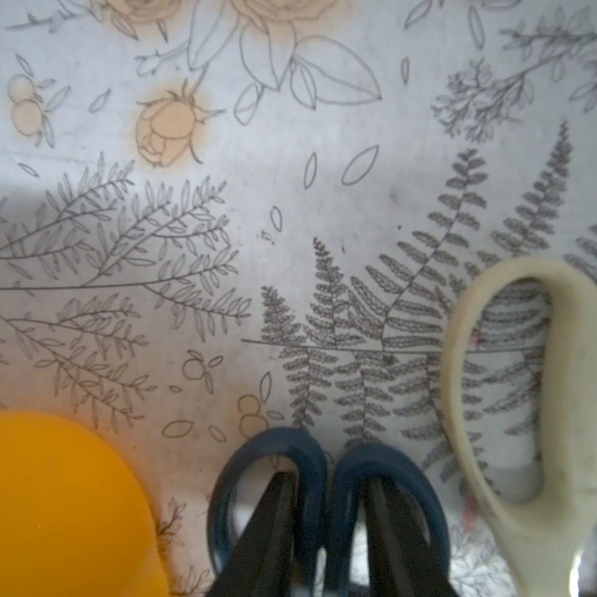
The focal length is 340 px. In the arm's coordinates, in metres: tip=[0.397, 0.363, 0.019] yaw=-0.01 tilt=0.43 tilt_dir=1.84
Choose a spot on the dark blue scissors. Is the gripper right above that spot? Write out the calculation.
Dark blue scissors: pixel (270, 439)
Spot straight below the gripper: (331, 489)
Gap right in the picture ≈ -0.017 m
Gap up in the picture ≈ 0.014 m
Picture right, in the arm's axes = (cos(yaw), sin(yaw)) = (cos(-0.01), sin(-0.01)) = (1.000, -0.010)
Picture up, in the arm's axes = (-sin(yaw), cos(yaw)) = (0.010, 1.000)
Move = gap right · picture right + gap up · picture up = -0.017 · (1.000, -0.010) + 0.014 · (0.010, 1.000) = (-0.017, 0.014) m
New position = tip + move = (0.397, 0.363) + (-0.017, 0.014) = (0.380, 0.377) m
Length of the move = √((-0.017)² + 0.014²) = 0.022 m
Lined up (within 0.02 m)? 0.022 ≥ 0.02, so no
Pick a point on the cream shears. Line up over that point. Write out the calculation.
Cream shears: pixel (574, 362)
Spot straight below the gripper: (331, 489)
Gap right in the picture ≈ 0.059 m
Gap up in the picture ≈ 0.038 m
Picture right, in the arm's axes = (cos(yaw), sin(yaw)) = (cos(-0.01), sin(-0.01)) = (1.000, -0.010)
Picture up, in the arm's axes = (-sin(yaw), cos(yaw)) = (0.010, 1.000)
Move = gap right · picture right + gap up · picture up = 0.059 · (1.000, -0.010) + 0.038 · (0.010, 1.000) = (0.059, 0.037) m
New position = tip + move = (0.397, 0.363) + (0.059, 0.037) = (0.456, 0.400) m
Length of the move = √(0.059² + 0.037²) = 0.070 m
Lined up to begin with (within 0.02 m)? 0.070 ≥ 0.02, so no
